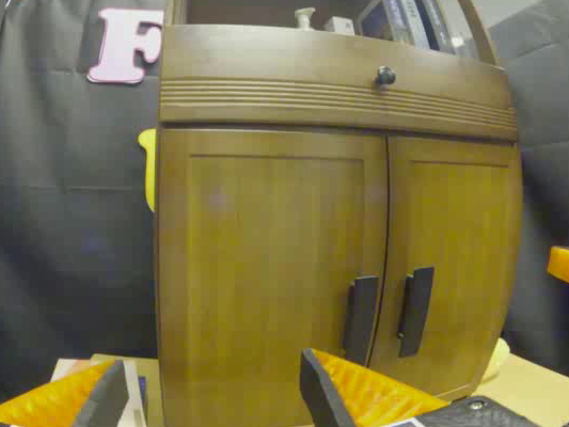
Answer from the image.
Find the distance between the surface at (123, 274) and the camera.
About 853 mm.
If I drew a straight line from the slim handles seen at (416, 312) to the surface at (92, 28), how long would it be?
About 1244 mm.
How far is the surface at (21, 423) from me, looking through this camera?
About 66 mm.
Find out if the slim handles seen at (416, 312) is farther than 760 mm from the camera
No.
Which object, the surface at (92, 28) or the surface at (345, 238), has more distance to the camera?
The surface at (92, 28).
